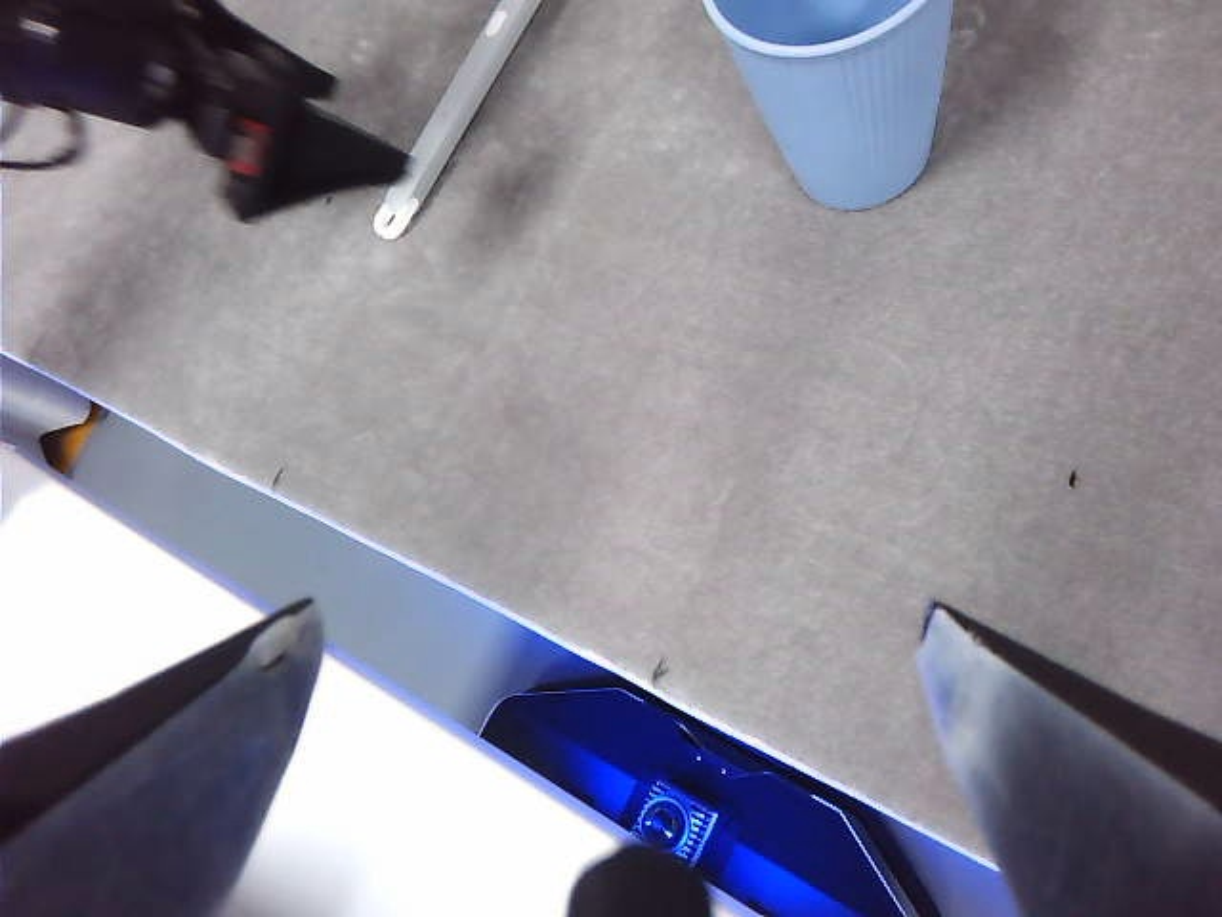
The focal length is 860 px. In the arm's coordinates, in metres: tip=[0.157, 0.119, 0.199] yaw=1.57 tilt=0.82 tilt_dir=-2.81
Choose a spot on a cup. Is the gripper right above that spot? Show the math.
Cup: at (841, 96)
Where the gripper would land: (796, 732)
Offset right in the picture ≈ 0.039 m
Offset up in the picture ≈ 0.190 m
Picture right, in the arm's axes = (cos(yaw), sin(yaw)) = (cos(1.57), sin(1.57)) = (0.001, 1.000)
Picture up, in the arm's axes = (-sin(yaw), cos(yaw)) = (-1.000, 0.001)
Move = offset right × picture right + offset up × picture up = 0.039 × (0.001, 1.000) + 0.190 × (-1.000, 0.001) = (-0.190, 0.039) m
Target = tip + move = (0.157, 0.119) + (-0.190, 0.039) = (-0.033, 0.158) m
Distance to move = √((-0.190)² + 0.039²) = 0.194 m
Lined up (within 0.02 m)? 0.194 ≥ 0.02, so no
